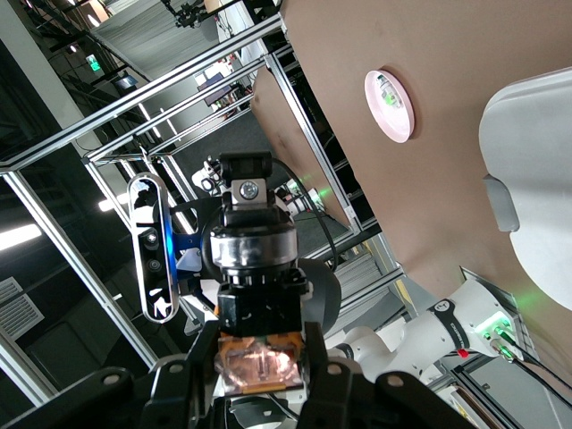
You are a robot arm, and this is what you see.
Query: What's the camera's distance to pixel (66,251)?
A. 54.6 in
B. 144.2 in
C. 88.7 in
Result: A.
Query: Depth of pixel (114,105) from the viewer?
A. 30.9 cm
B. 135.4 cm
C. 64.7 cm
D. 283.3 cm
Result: B.
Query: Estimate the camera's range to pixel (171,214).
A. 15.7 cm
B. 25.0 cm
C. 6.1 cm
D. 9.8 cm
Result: B.
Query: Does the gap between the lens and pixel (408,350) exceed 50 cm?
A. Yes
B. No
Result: A.
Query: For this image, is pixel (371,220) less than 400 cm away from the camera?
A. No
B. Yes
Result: B.
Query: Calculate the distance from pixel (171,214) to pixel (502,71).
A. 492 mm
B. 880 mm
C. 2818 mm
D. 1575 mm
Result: A.
